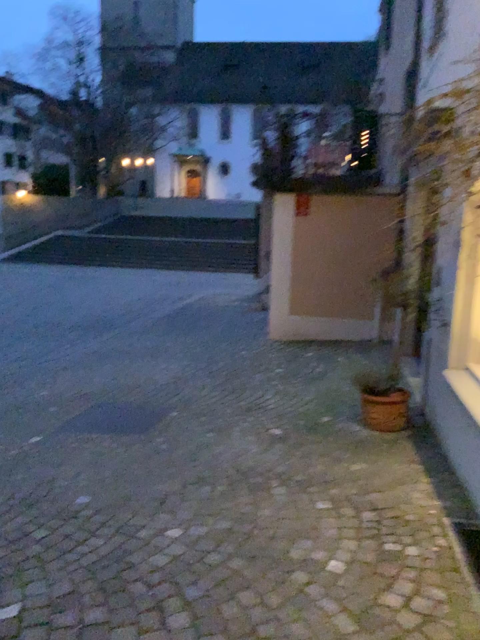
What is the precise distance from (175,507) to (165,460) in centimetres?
73

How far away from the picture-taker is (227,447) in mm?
3826

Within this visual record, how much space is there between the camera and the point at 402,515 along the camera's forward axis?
275cm

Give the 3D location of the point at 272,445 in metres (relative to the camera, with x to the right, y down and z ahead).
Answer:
(0.24, 0.96, 3.84)

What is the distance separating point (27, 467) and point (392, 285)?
2.92 m

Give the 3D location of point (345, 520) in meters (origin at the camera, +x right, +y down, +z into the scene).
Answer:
(0.54, 1.06, 2.72)

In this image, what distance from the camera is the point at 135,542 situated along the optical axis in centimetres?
258

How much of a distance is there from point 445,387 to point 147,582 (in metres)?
2.15

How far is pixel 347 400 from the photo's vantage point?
4.79 m

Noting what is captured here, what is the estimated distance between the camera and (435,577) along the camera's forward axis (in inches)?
87.3

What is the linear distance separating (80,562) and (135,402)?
2.52m

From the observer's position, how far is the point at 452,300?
11.3ft

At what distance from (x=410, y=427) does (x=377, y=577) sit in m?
2.05

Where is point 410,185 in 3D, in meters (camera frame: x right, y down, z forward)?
(1.06, -0.79, 3.30)

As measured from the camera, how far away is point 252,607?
207 centimetres

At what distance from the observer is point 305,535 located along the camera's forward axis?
258cm

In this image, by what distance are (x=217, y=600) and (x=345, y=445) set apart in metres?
1.91

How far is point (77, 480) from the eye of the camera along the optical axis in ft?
11.0
